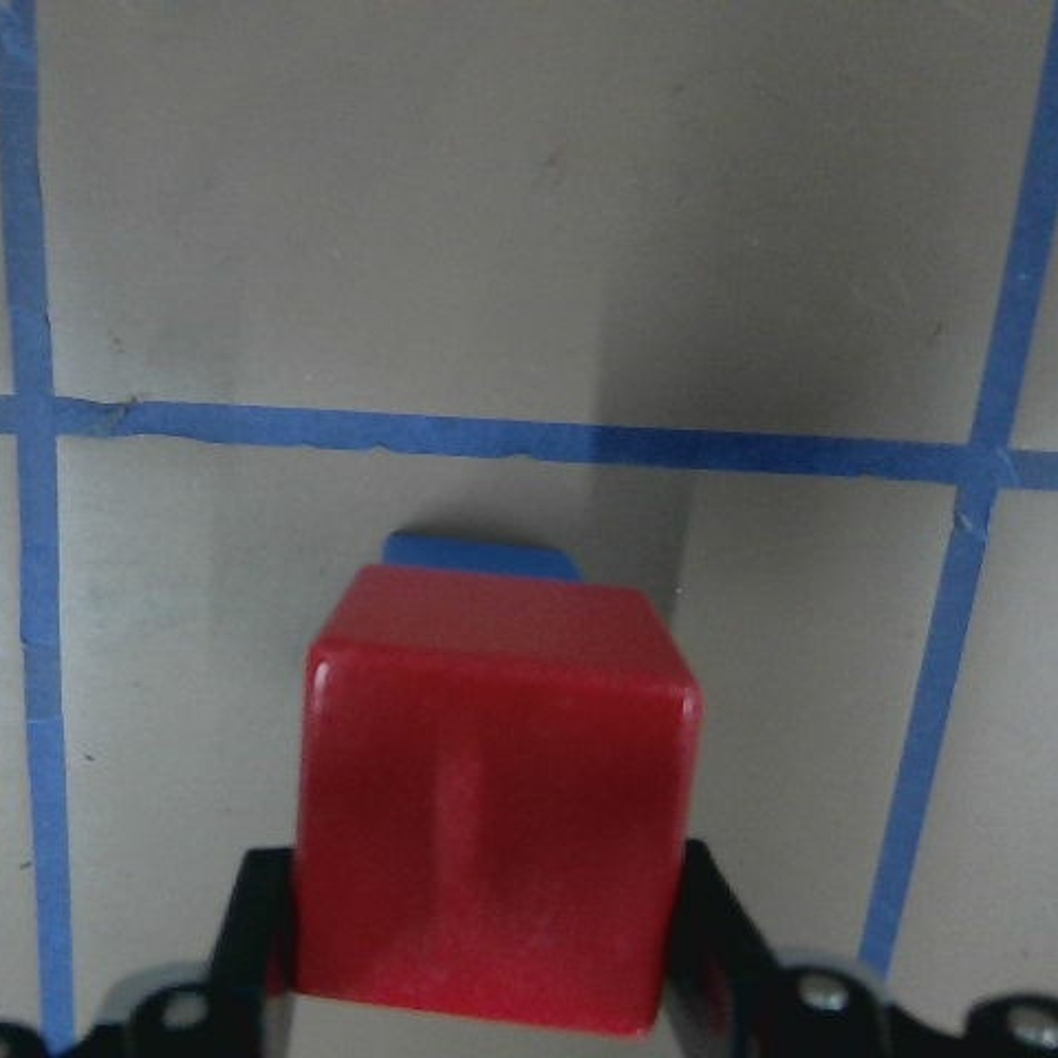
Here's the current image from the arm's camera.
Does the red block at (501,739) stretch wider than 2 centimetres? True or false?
true
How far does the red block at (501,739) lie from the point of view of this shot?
5.0 inches
